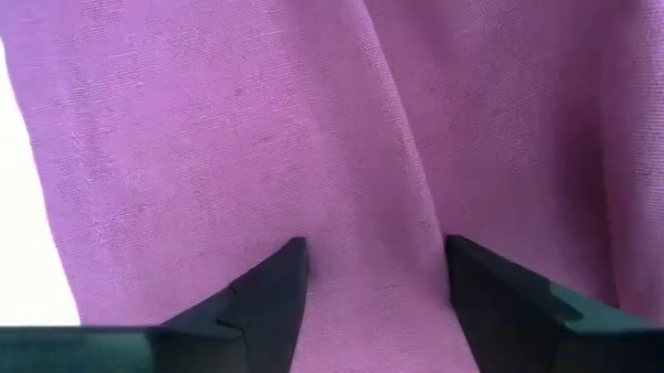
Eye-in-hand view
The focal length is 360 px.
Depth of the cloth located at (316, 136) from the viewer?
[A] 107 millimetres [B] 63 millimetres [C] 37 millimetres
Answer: [A] 107 millimetres
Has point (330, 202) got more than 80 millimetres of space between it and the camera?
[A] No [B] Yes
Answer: [B] Yes
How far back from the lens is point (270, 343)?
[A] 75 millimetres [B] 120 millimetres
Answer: [A] 75 millimetres
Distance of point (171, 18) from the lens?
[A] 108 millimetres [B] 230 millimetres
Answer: [A] 108 millimetres
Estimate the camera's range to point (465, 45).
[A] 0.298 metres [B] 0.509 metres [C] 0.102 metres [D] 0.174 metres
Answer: [C] 0.102 metres
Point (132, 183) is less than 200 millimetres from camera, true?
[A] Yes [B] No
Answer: [A] Yes
